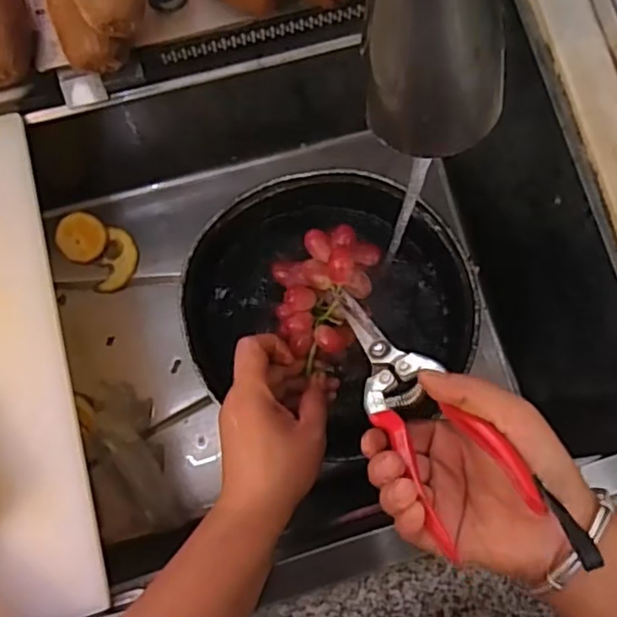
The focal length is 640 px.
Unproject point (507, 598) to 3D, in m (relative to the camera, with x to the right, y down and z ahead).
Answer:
(0.125, 0.182, 0.404)

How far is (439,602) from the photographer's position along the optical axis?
40.2 centimetres

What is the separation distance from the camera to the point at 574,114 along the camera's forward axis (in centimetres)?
44.3

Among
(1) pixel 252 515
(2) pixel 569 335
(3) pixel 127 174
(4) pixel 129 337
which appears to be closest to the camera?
(1) pixel 252 515

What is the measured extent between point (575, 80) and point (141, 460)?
478 mm

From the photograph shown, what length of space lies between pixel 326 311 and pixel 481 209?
254 millimetres

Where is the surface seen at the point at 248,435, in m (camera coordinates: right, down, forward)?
(-0.037, 0.078, 0.398)

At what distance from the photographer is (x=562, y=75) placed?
44.6cm

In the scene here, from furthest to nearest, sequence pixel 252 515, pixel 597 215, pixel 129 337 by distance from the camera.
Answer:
pixel 129 337 > pixel 597 215 > pixel 252 515

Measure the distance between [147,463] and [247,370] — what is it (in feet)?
0.797

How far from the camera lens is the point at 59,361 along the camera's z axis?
444 mm

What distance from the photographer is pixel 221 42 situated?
1.536 feet

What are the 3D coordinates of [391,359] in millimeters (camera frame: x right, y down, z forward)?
(48, 29, 371)

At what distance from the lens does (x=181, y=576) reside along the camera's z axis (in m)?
0.358

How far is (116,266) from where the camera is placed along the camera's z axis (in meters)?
0.649

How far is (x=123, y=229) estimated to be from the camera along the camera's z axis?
64.9cm

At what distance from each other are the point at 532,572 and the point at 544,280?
29.7 centimetres

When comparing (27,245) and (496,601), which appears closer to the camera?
(496,601)

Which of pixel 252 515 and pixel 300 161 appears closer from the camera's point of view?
pixel 252 515

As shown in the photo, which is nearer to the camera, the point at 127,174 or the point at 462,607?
the point at 462,607

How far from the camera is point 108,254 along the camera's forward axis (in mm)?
651

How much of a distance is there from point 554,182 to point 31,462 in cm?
41.8
